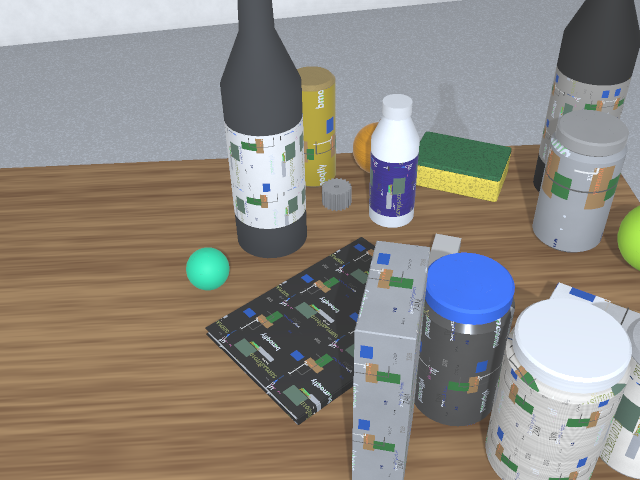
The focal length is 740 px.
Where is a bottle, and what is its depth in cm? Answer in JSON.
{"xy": [394, 164], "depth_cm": 76.1}
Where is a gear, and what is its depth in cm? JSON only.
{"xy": [336, 194], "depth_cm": 82.6}
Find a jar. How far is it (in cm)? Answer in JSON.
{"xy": [580, 180], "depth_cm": 71.4}
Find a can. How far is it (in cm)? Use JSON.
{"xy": [318, 124], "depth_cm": 81.6}
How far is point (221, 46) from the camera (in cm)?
320.1
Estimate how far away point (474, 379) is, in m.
0.568
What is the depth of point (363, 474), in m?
0.536
